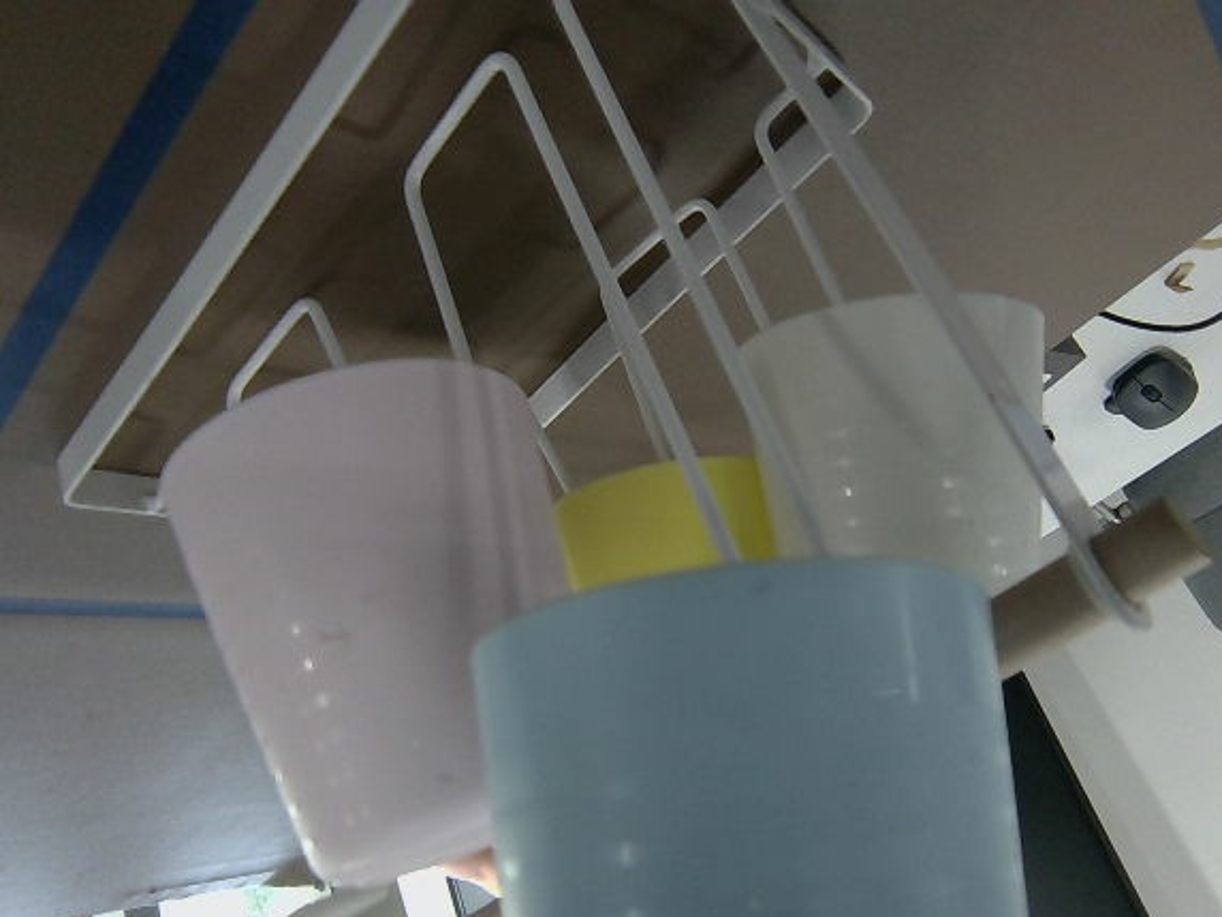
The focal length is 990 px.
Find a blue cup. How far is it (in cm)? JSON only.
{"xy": [753, 796], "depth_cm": 9.8}
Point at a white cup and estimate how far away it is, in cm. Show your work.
Pixel: (364, 522)
Edge pixels: (319, 375), (480, 844)
Size in the image = sqrt((480 - 319)^2 + (844 - 375)^2) = 496 px
True size: about 8.8 cm
Distance = focal length * true size / size in the image = 990 * 8.8 / 496 = 17.6 cm
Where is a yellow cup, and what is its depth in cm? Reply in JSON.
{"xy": [633, 524], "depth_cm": 25.4}
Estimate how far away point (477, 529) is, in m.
0.18
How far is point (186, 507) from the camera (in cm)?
18.1
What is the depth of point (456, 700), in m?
0.17
